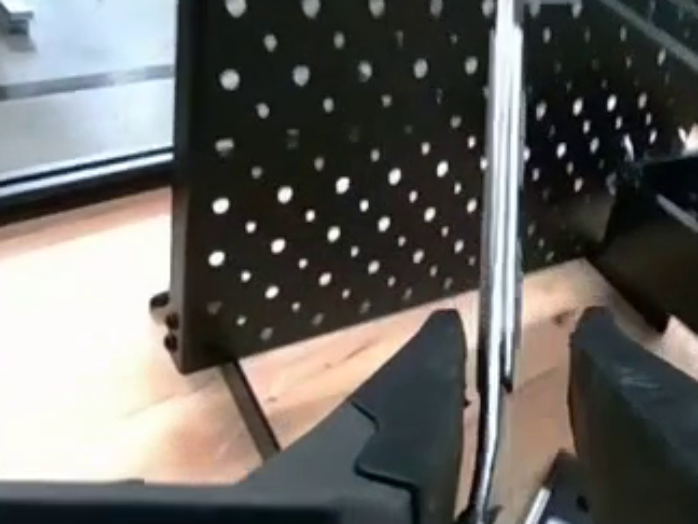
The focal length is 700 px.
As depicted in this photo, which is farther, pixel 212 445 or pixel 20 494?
pixel 212 445

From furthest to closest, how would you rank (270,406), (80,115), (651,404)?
(80,115) > (270,406) > (651,404)

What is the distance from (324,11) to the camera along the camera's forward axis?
239 millimetres

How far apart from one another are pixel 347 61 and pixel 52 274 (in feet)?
0.706

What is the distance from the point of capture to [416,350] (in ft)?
0.295

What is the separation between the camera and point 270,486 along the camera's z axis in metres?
0.061

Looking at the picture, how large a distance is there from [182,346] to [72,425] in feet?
0.189

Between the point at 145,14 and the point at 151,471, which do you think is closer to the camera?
the point at 151,471

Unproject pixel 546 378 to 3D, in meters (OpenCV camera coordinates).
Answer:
(0.111, 0.065, 0.382)

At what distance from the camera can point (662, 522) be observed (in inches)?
2.58

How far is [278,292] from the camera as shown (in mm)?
322

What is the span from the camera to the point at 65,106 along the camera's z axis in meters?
2.030

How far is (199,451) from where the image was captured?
32.0cm

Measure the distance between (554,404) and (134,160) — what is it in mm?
289

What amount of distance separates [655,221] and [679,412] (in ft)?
1.069

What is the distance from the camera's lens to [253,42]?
0.771ft

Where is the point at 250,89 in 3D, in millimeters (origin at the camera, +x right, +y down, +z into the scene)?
(-33, -60, 247)
